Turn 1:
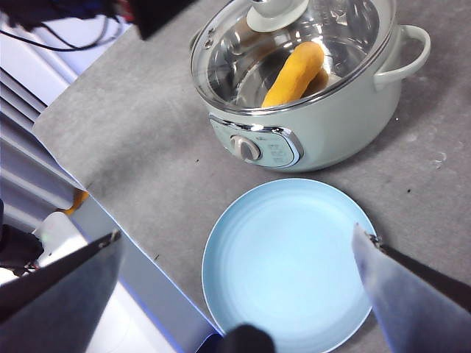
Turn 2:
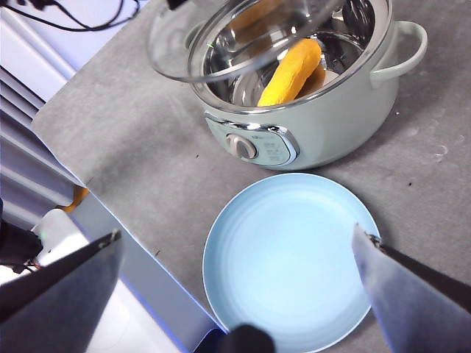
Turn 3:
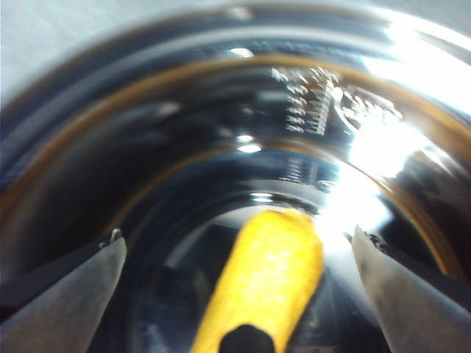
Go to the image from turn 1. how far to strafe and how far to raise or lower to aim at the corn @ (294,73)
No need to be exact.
Right 0.07 m; up 0.04 m.
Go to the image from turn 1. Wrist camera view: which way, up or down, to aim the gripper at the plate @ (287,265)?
Down.
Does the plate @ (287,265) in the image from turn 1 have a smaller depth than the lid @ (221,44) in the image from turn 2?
Yep.
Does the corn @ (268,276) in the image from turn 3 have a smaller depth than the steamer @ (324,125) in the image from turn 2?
Yep.
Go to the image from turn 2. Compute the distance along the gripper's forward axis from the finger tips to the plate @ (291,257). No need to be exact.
About 0.20 m.
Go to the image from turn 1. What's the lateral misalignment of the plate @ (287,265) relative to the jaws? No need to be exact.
Right 0.05 m.
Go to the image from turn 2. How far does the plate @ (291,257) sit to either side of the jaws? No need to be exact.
Right 0.06 m.
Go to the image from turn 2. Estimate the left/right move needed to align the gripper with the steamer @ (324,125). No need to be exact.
Right 0.09 m.
